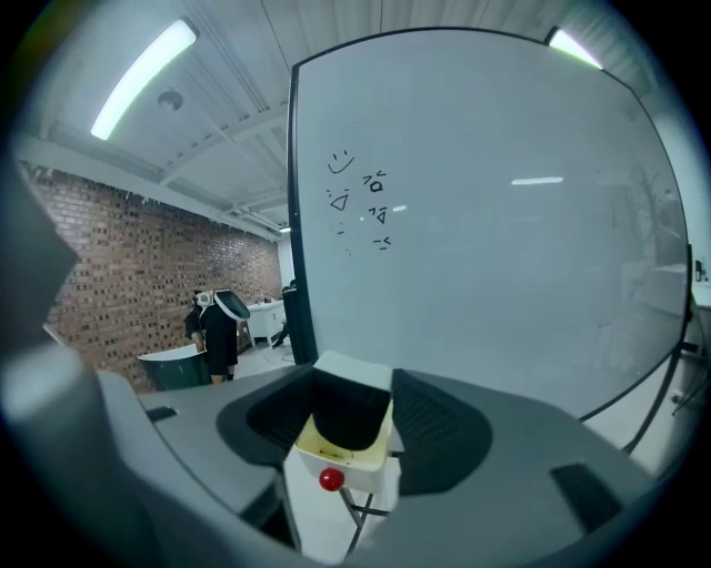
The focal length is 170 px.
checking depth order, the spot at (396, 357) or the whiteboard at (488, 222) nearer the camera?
whiteboard at (488, 222)

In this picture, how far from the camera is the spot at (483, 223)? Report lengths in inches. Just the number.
6.5

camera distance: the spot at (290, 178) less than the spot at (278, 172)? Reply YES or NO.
YES

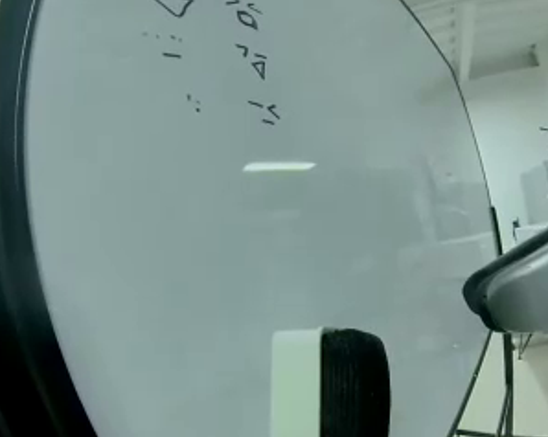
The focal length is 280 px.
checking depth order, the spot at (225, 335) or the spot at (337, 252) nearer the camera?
spot at (225, 335)

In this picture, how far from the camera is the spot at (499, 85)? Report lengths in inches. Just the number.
103.7

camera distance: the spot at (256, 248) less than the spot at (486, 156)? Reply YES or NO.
YES

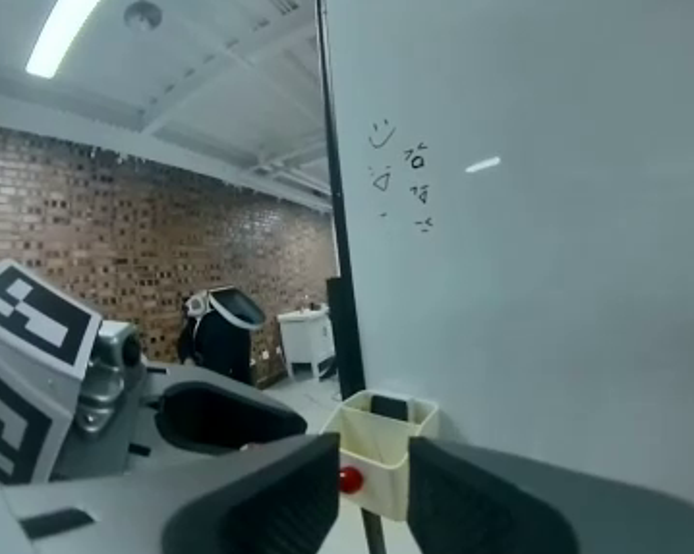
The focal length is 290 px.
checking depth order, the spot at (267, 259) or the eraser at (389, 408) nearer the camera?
eraser at (389, 408)

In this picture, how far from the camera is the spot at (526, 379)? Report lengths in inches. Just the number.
10.1

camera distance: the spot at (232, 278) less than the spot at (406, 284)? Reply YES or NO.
NO

